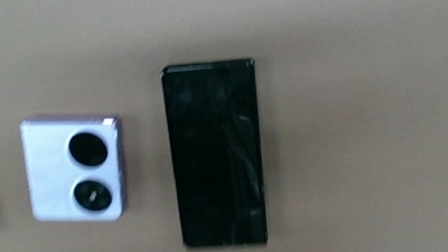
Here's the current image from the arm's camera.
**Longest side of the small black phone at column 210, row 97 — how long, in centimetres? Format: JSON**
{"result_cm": 15.3}

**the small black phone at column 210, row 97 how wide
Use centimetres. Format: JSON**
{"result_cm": 7.0}

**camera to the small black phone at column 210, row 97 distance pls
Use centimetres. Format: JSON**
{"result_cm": 38.3}

